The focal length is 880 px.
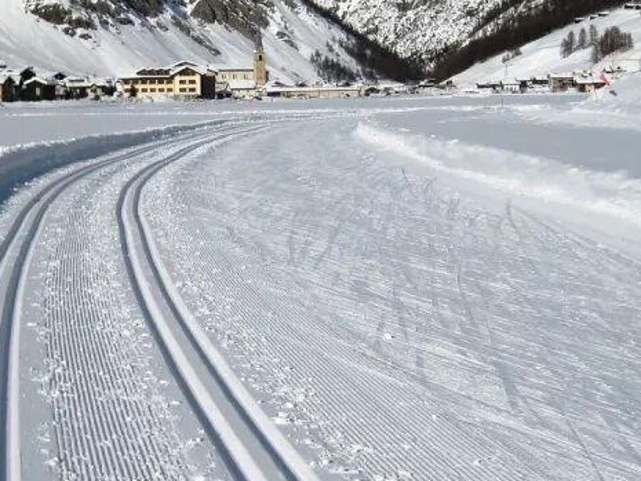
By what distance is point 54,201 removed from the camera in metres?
17.0

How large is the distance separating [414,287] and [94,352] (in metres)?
3.83

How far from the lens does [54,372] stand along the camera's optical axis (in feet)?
21.8

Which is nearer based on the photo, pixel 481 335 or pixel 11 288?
pixel 481 335

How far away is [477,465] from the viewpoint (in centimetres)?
533

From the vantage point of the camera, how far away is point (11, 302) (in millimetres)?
8815

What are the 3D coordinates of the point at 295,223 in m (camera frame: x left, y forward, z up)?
(0.42, 14.15, 0.27)

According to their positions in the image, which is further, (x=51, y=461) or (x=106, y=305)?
(x=106, y=305)

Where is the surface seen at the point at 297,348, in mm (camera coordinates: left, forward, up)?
(212, 7496, -902)

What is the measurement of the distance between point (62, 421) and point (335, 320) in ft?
10.8

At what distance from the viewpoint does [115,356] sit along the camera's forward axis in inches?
281

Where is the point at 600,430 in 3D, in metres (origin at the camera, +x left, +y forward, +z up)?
(-1.72, 5.82, -1.18)

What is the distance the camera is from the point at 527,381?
6.75 metres

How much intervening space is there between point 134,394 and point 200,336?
4.99 feet

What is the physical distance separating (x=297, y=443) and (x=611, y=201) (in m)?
10.6

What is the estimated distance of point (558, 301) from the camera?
910 cm

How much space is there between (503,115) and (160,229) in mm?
38128

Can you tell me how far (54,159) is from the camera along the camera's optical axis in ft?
88.7

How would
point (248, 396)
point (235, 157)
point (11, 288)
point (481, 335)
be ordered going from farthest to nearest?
point (235, 157) > point (11, 288) > point (481, 335) > point (248, 396)

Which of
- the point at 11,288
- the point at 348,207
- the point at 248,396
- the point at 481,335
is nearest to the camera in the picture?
the point at 248,396

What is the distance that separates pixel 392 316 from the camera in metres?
8.56

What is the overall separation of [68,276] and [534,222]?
7.40 meters

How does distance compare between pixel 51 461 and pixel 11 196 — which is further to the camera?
pixel 11 196
